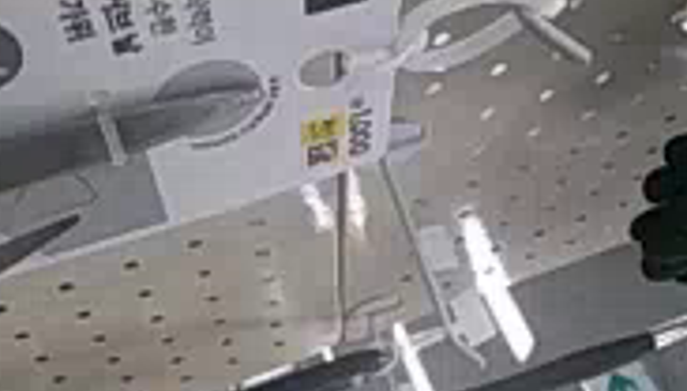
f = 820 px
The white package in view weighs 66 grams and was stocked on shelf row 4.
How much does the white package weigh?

The white package weighs 66 grams.

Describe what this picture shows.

A white product package with Korean text is near metal display hooks on a perforated panel, seen at a tilted angle.

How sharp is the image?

Blurry and low in detail

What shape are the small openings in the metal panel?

Small and roundish

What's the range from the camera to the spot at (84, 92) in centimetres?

about 13.8 centimeters

